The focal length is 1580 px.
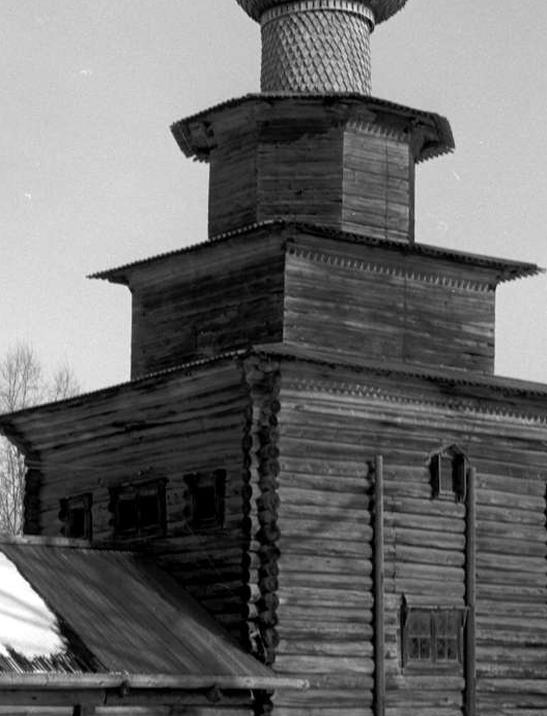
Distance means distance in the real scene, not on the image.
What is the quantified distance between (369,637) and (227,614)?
2.05 meters

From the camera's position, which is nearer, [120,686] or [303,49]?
[120,686]

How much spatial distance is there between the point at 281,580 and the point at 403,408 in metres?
3.35

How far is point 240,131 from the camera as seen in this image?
86.5ft

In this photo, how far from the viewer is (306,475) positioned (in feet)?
74.3

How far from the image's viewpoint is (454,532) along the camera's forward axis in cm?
2386

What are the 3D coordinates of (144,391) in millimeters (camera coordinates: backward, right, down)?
(-24598, -1999, 510)

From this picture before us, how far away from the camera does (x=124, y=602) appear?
22.2 meters

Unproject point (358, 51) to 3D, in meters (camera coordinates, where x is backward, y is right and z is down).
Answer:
(-27.09, 1.48, -5.30)

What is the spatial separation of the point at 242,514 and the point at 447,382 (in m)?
3.82

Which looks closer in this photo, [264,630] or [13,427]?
[264,630]

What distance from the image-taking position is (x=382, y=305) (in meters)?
25.1

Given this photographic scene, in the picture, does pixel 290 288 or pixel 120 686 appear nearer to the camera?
pixel 120 686

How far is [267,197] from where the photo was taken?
25687 mm

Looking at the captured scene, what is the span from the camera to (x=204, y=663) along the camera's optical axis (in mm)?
20935

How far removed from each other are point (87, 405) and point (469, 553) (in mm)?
6679

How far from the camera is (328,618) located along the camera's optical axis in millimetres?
22426

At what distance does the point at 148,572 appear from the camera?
23534 millimetres

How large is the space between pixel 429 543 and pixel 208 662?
4.23 metres

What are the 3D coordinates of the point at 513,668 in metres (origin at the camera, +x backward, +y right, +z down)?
(-24.10, 3.61, 4.67)

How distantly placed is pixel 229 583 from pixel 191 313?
5220 mm
